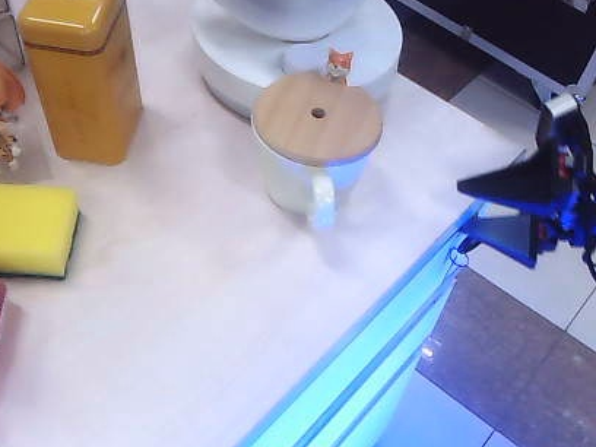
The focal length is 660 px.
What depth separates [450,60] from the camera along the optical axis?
6.484 ft

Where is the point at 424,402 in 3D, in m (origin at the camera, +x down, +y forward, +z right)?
(0.355, 1.283, 0.250)

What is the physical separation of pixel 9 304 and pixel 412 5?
168.4 centimetres

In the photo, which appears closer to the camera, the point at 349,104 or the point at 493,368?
the point at 349,104

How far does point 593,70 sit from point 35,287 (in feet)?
5.022

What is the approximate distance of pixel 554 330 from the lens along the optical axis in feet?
4.641

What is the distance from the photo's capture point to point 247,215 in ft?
1.865

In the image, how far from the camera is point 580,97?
1706 mm

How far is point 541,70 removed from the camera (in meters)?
1.759

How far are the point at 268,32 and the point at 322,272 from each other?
23.3 centimetres

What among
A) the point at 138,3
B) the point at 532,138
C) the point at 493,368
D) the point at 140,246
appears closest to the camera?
the point at 140,246

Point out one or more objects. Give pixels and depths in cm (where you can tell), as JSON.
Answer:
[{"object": "white mug", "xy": [314, 154], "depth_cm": 50.8}, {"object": "drawer", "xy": [339, 425]}]

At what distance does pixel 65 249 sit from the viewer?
50.5 cm

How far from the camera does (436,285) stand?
639 millimetres

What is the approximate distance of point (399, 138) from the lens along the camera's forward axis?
2.124ft

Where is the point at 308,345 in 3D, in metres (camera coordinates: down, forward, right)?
(0.092, 0.493, 0.008)

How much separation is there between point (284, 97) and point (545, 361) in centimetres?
105.4

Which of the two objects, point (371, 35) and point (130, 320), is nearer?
point (130, 320)
